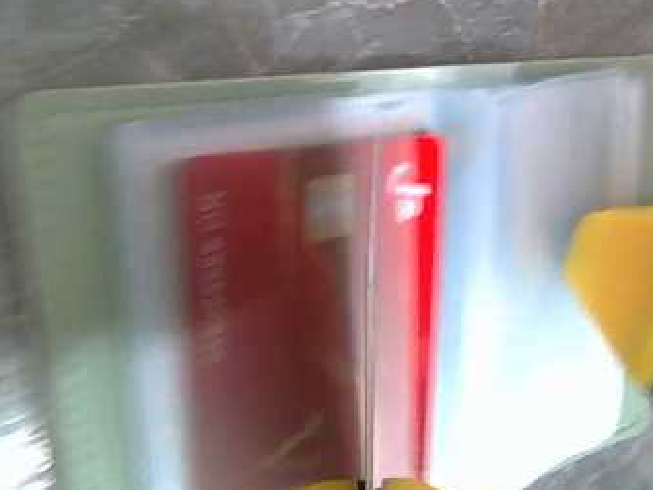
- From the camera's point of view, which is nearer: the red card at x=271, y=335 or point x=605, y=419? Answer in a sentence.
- The red card at x=271, y=335 is closest.
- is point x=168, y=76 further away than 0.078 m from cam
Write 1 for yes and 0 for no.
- 1
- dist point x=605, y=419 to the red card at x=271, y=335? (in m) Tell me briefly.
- Somewhere around 0.12 m.
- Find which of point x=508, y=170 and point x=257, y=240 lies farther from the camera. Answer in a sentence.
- Point x=508, y=170 sits farther back.
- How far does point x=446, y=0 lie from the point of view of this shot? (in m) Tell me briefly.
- Roughly 0.15 m.
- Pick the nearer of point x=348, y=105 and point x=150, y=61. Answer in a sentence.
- It's point x=150, y=61.
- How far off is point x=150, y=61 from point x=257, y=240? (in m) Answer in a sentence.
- The distance is about 0.03 m.
